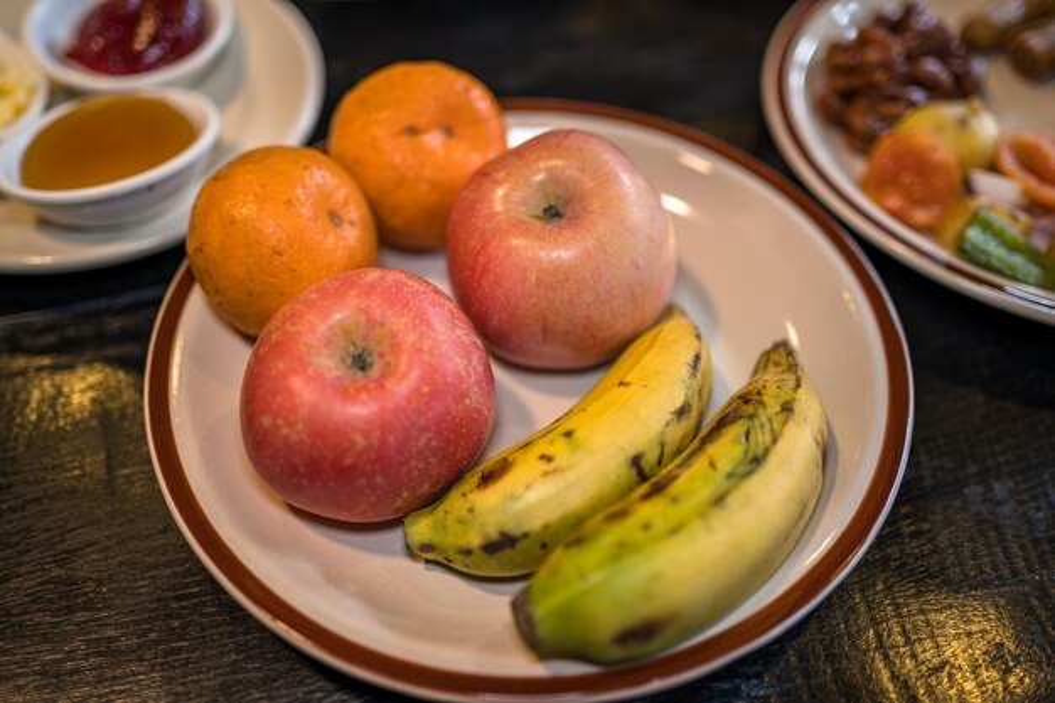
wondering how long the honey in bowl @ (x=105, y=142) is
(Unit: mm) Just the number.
69
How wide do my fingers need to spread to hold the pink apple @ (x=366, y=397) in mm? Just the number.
78
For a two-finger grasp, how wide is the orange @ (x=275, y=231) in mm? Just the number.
63
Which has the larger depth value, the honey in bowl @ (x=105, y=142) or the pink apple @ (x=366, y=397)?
honey in bowl
